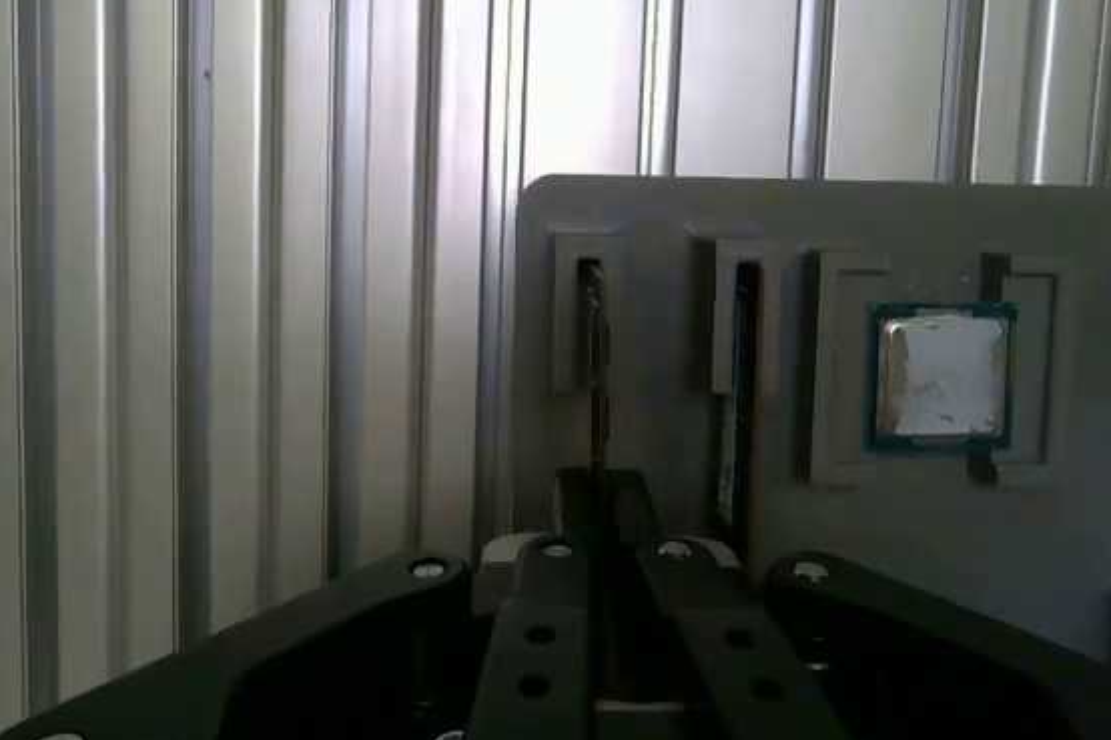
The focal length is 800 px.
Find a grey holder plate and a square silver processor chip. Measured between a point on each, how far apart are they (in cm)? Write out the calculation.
Grey holder plate: pixel (1027, 540), depth ≈ 20.5 cm
Square silver processor chip: pixel (943, 359), depth ≈ 18.9 cm
Offset in the image plane ≈ 5.8 cm
Depth offset = 20.5 - 18.9 = 1.6 cm
Distance = √(offset in the image plane² + depth offset²) = √(5.8² + 1.6²) = 6.0 cm
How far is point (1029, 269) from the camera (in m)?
0.190
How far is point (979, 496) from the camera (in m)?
0.204
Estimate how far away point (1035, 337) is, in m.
0.192
